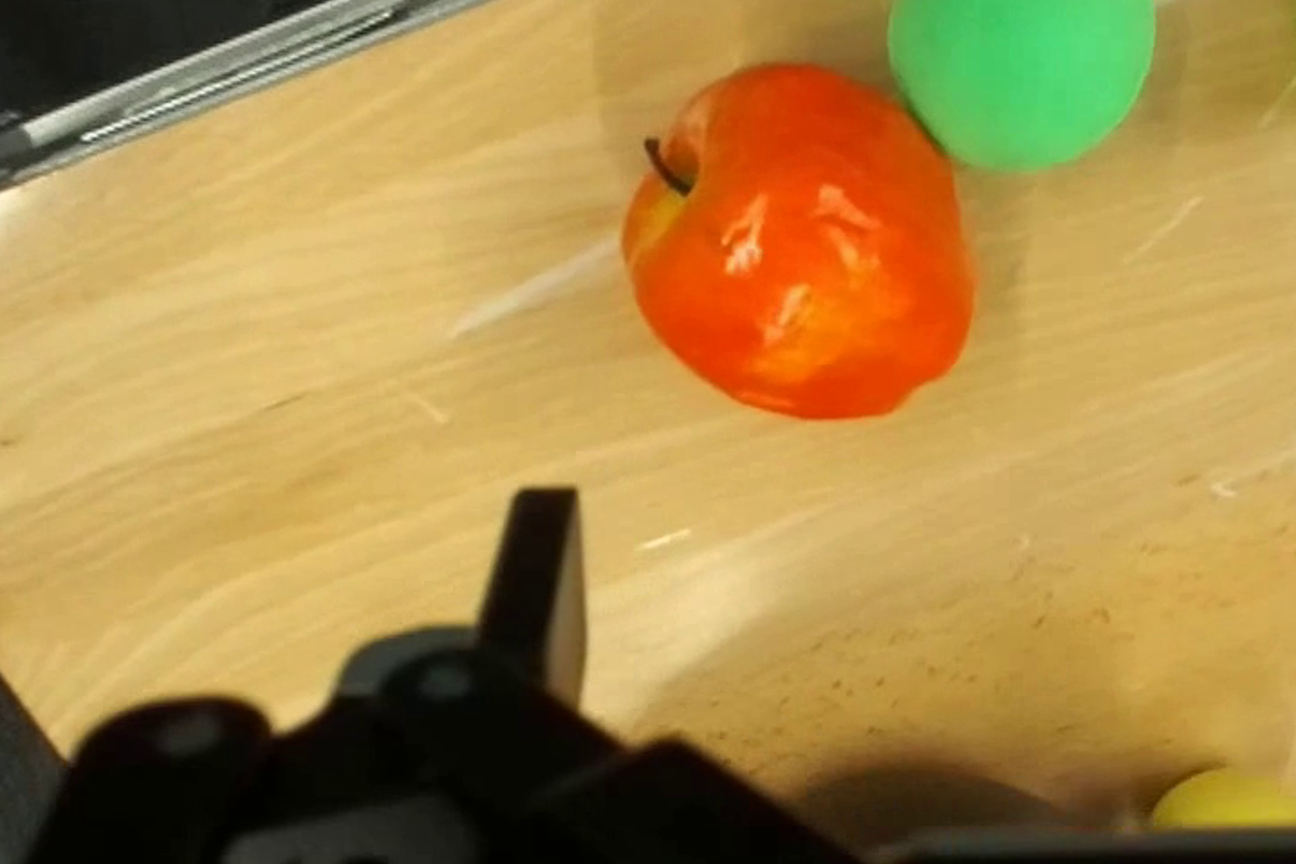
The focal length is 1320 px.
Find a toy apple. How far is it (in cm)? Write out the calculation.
Location: (793, 235)
Opposite edges: (758, 68), (828, 416)
Apparent span = sqrt((828 - 758)^2 + (416 - 68)^2) = 355 px
Physical span: about 7.7 cm
Distance = focal length * physical span / apparent span = 1320 * 7.7 / 355 = 28.6 cm
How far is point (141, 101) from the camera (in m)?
0.357
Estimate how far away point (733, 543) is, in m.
0.390
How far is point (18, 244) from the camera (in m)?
0.335
